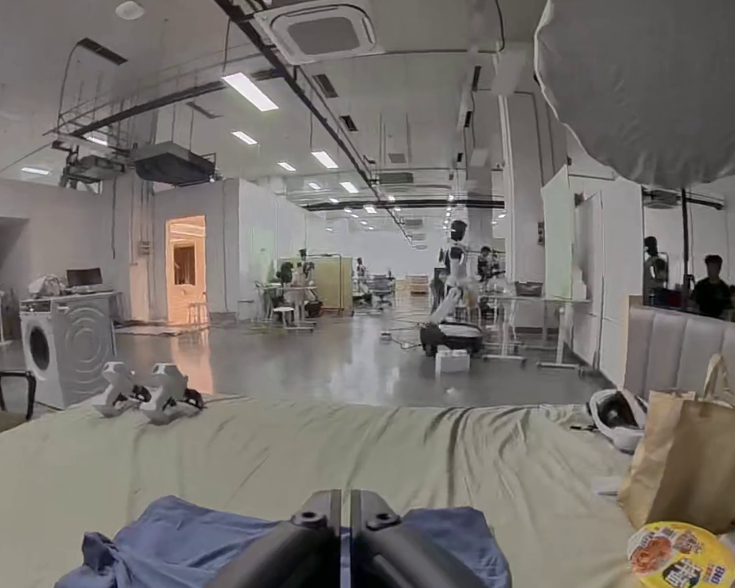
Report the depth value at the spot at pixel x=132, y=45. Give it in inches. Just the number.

189.9

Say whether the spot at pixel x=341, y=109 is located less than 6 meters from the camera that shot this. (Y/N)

N

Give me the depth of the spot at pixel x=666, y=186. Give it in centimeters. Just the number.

106.0

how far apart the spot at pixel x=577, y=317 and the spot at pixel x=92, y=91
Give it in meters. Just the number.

8.935

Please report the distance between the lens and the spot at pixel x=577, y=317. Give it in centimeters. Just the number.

401.9

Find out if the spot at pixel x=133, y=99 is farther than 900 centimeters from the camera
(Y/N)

N

